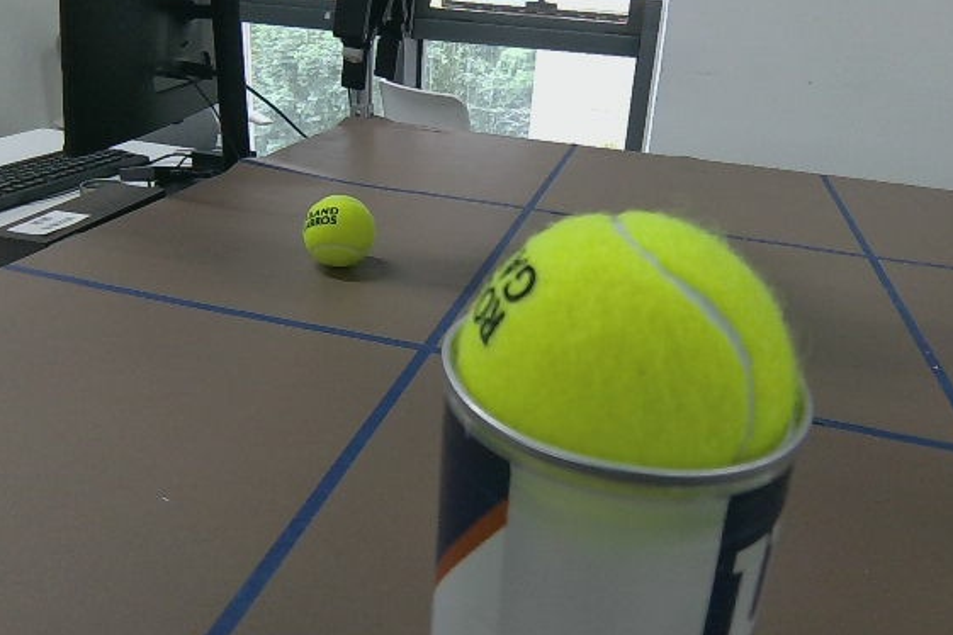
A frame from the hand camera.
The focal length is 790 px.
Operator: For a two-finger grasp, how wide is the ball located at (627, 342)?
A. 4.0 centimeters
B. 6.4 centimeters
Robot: B. 6.4 centimeters
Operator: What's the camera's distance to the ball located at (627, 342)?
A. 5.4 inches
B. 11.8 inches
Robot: A. 5.4 inches
